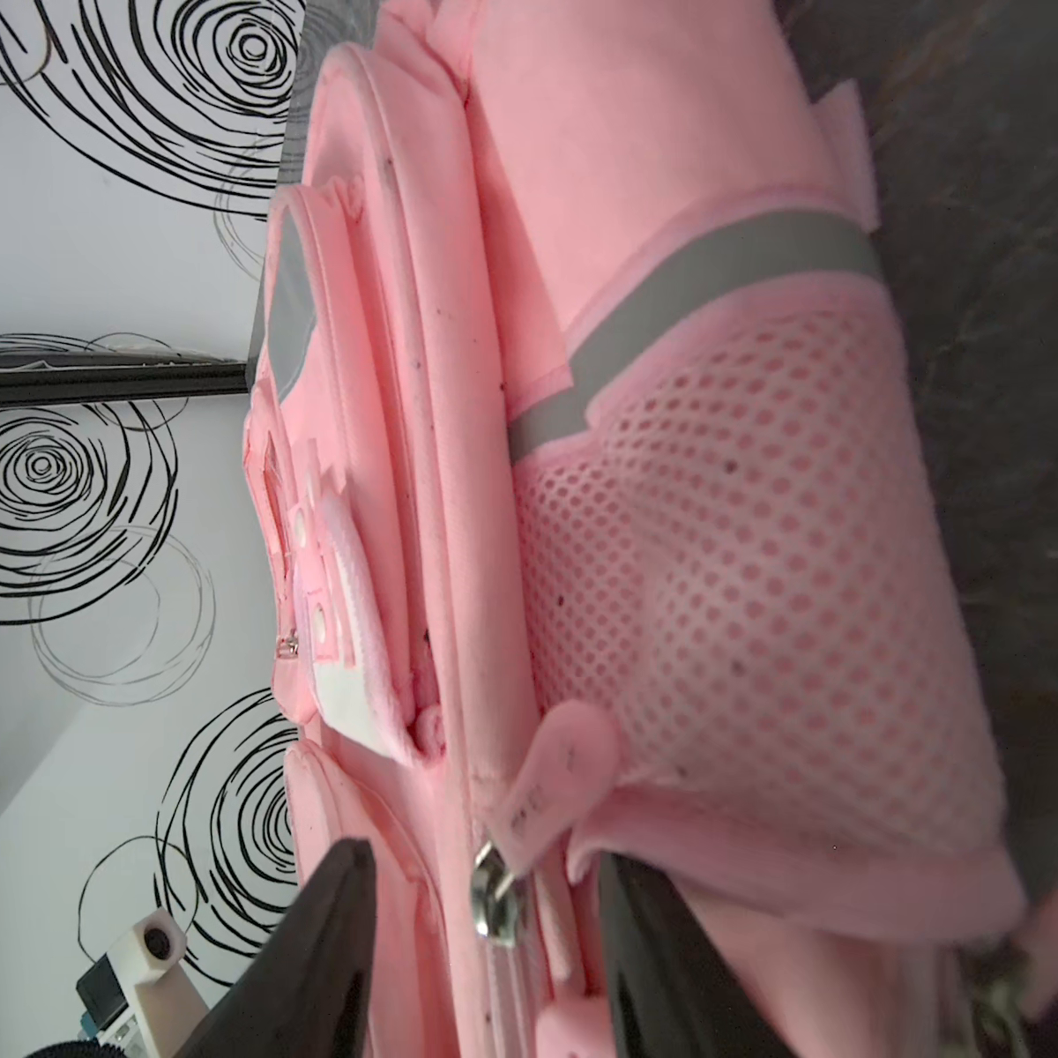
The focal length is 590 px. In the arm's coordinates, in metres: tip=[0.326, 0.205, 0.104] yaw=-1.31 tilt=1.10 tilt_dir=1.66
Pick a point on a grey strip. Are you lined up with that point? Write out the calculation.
Grey strip: at (763, 248)
Where the gripper would land if lowered vertically: (514, 844)
Gap right in the picture: about 0.010 m
Gap up in the picture: about 0.085 m
Picture right, in the arm's axes = (cos(yaw), sin(yaw)) = (cos(-1.31), sin(-1.31)) = (0.258, -0.966)
Picture up, in the arm's axes = (-sin(yaw), cos(yaw)) = (0.966, 0.258)
Move = gap right * picture right + gap up * picture up = 0.010 * (0.258, -0.966) + 0.085 * (0.966, 0.258) = (0.085, 0.012) m
New position = tip + move = (0.326, 0.205) + (0.085, 0.012) = (0.411, 0.217) m
Distance to move = sqrt(0.085^2 + 0.012^2) = 0.086 m
Lined up (within 0.02 m)? 0.086 >= 0.02, so no
